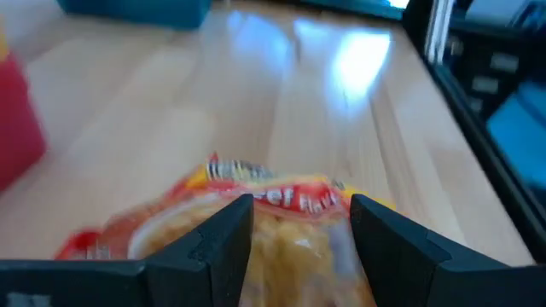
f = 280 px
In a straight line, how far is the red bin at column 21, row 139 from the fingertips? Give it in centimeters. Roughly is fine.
18

